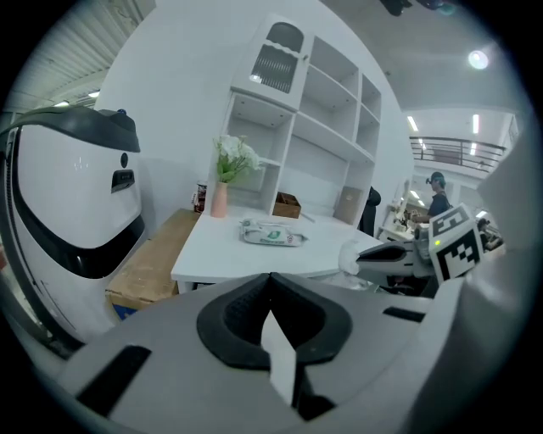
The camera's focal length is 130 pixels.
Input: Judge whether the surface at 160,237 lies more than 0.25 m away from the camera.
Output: yes
